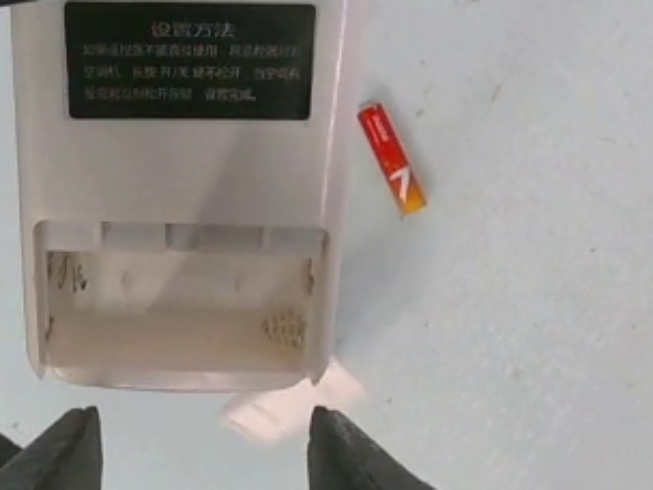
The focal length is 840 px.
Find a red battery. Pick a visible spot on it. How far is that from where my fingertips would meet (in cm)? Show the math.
Where the fingertips would meet: pixel (202, 428), depth ≈ 14.9 cm
Red battery: pixel (374, 117), depth ≈ 31.6 cm
Ahead = object depth - fingertip depth = 31.6 - 14.9 = 16.7 cm
Right of the fingertips ≈ 6.4 cm
Down from the fingertips ≈ -9.8 cm
Straight-line distance = √(ahead² + right² + down²) = √(16.7² + 6.4² + (-9.8)²) = 20.4 cm
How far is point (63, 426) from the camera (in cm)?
13.1
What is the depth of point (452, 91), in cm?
31.9
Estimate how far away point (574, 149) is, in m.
0.314
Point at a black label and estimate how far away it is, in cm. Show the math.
Position in the image: (140, 59)
Edges: (67, 61), (312, 61)
Size in pixels = 312 - 67 = 245 px
Real size ≈ 3.7 cm
Distance from the camera = focal length × real size / size in pixels = 840 × 3.7 / 245 = 12.7 cm
